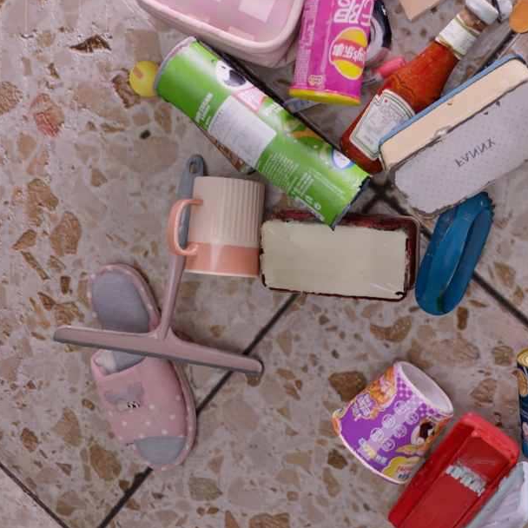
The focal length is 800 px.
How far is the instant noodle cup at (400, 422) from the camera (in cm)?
87.9
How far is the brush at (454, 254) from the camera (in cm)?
83.4
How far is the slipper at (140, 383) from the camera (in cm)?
99.3
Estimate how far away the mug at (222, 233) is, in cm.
87.7
